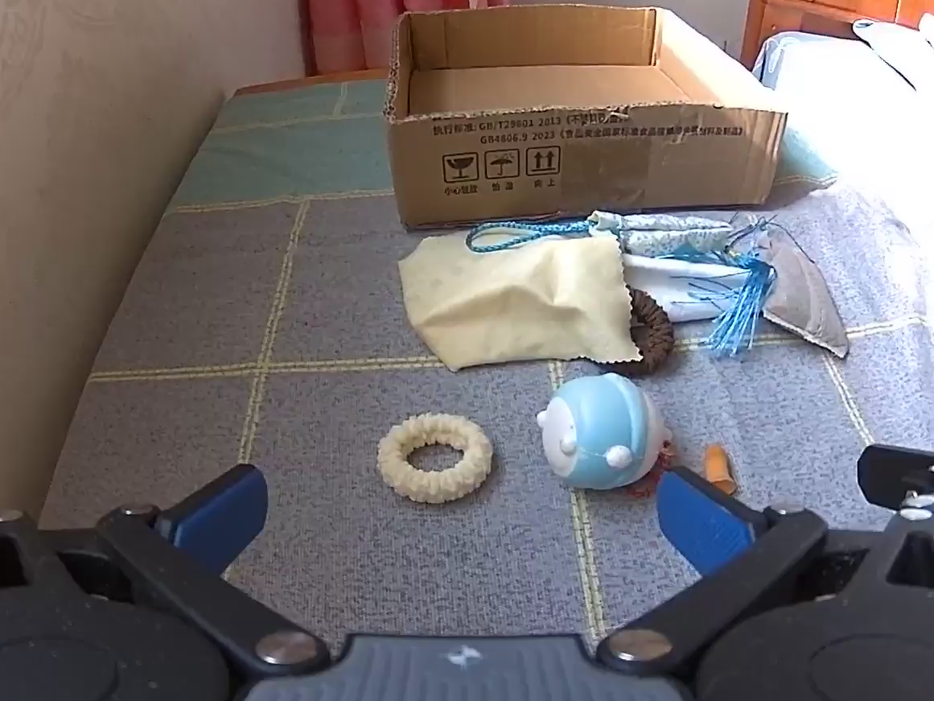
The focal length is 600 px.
(1) Does sliding the cardboard box at 672,138 across to the blue round toy bring it closer to the camera or take it farther from the camera?
Solution: Closer.
(2) Which direction in the image, down or up, should the blue round toy be moved toward the cardboard box at 672,138?
Solution: Up.
(3) Is the pale yellow cloth at 548,298 wider than 1 in in width?
Solution: Yep.
(4) Toward the pale yellow cloth at 548,298, does the blue round toy need to move up or down in the image?
Solution: Up.
